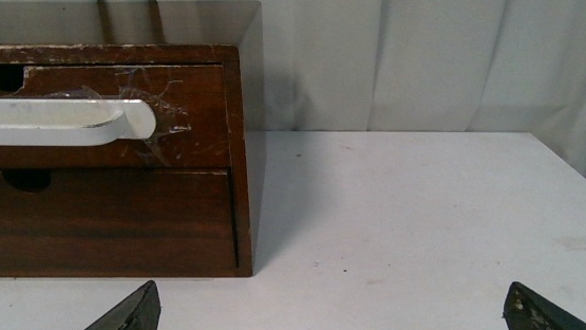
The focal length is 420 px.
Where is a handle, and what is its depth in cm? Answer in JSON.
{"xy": [16, 123], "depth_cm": 28.3}
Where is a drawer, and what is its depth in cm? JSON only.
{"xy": [46, 223], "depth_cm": 35.4}
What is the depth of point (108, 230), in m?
0.356
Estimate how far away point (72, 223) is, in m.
0.353
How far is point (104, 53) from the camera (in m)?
0.283
